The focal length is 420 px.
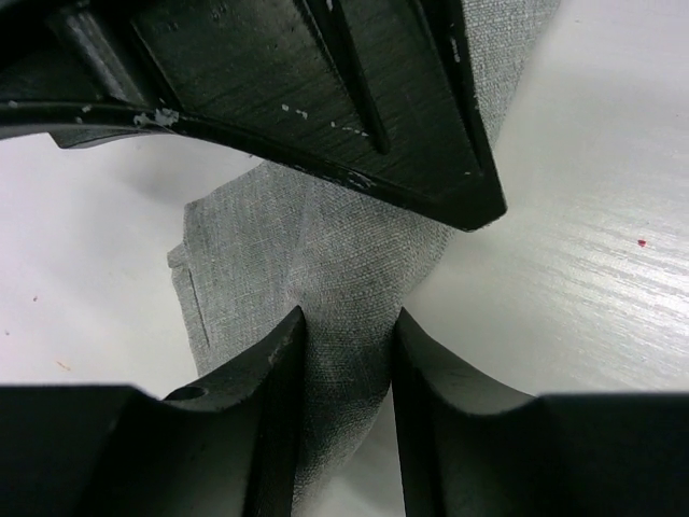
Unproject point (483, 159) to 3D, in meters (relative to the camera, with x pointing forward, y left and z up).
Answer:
(0.097, -0.031, 0.023)

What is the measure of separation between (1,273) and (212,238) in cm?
16.4

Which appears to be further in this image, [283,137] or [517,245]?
[517,245]

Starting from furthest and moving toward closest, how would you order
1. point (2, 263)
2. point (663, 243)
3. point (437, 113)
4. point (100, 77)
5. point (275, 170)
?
point (2, 263), point (275, 170), point (663, 243), point (437, 113), point (100, 77)

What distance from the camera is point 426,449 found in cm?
7.9

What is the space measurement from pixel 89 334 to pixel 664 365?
244 millimetres

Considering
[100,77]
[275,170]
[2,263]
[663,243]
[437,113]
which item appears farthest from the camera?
[2,263]

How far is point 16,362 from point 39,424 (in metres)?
0.264

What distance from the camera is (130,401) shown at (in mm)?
38

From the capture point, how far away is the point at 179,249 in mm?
197

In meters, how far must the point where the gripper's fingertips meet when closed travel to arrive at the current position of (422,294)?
0.028

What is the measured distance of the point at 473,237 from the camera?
5.76 inches

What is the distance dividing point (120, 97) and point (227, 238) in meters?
0.118

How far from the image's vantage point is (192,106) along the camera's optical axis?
75 millimetres

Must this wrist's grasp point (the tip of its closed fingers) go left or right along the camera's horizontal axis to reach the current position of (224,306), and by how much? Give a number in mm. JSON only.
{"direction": "left", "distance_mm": 53}

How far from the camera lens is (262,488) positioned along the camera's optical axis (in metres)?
0.076

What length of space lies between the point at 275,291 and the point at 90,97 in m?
0.111

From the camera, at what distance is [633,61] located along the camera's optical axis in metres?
0.134

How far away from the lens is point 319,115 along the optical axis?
8.6cm

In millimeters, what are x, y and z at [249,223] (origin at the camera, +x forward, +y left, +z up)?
(182, 44, 16)

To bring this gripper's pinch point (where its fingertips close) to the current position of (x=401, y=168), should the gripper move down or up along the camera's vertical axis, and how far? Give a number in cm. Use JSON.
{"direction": "up", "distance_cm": 3.9}

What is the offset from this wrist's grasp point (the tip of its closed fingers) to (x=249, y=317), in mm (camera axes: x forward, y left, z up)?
(26, 40, -5)

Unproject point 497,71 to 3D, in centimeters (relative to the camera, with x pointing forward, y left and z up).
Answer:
(14.2, -5.0, 6.4)

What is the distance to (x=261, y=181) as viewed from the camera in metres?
0.183

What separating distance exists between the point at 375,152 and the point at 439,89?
19mm

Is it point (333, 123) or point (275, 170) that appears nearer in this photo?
point (333, 123)

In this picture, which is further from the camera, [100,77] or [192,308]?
[192,308]
